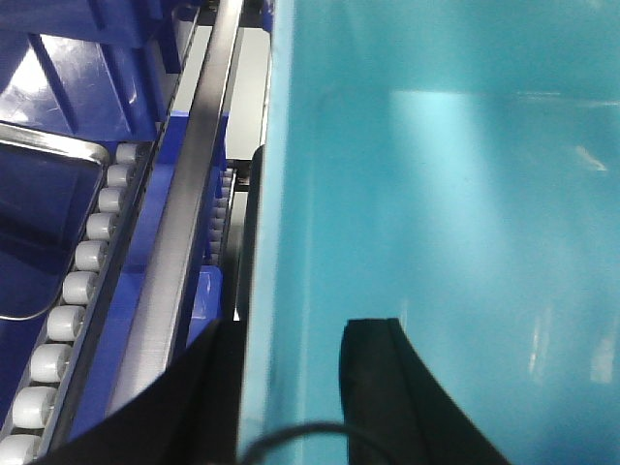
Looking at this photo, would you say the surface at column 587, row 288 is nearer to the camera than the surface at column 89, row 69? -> Yes
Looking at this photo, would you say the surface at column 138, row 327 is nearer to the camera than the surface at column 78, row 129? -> Yes
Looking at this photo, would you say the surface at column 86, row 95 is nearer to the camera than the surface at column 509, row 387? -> No
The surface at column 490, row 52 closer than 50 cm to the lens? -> Yes
